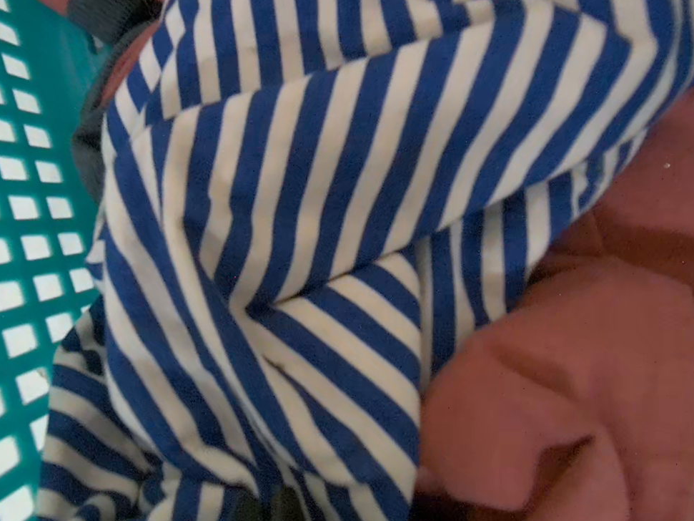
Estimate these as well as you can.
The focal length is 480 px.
**Find the depth of the spot at pixel [395, 16].**
Roughly 9.1 centimetres

**Camera distance of the spot at pixel [614, 404]?**
Roughly 9.9 centimetres

**quick q: the spot at pixel [489, 239] farther from cam than the spot at pixel [232, 373]? Answer yes or no.**
Yes

**Of the two, the spot at pixel [688, 132] and the spot at pixel [424, 79], which is closest to the camera?**
The spot at pixel [424, 79]

**So how far away from us is the spot at pixel [514, 451] in this picture?**
Roughly 9.6 centimetres

**Give me the direct distance from the spot at pixel [424, 79] to the spot at pixel [232, 373].**
Roughly 5.9 centimetres

